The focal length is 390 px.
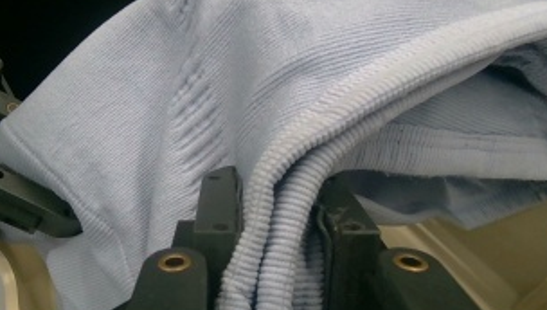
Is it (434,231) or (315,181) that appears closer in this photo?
(315,181)

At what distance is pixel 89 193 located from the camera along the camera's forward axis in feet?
0.415

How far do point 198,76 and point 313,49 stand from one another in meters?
0.044

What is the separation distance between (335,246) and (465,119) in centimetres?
5.9

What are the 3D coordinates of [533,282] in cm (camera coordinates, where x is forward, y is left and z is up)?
(22.6, -14.2, -7.0)

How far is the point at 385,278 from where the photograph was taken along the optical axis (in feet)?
0.221

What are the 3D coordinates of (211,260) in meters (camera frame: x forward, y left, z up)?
(0.076, 0.012, -0.021)

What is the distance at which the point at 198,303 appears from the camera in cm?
5.8

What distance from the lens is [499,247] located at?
0.241 metres

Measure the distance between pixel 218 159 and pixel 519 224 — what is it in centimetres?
19.4

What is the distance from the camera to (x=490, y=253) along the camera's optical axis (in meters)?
0.247

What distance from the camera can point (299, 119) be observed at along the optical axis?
0.084 meters

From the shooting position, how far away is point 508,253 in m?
0.237

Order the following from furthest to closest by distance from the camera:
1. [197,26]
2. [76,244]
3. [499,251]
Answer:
1. [499,251]
2. [76,244]
3. [197,26]

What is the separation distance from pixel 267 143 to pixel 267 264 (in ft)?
0.090

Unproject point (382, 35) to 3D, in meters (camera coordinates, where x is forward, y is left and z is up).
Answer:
(0.095, -0.025, 0.028)

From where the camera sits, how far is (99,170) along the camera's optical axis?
0.121 m

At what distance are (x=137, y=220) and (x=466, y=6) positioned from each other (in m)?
0.106

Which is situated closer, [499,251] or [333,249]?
[333,249]

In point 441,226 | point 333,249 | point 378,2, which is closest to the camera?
point 333,249

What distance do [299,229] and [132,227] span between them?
6.0 cm

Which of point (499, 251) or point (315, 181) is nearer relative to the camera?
point (315, 181)

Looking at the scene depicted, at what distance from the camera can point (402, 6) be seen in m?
0.101
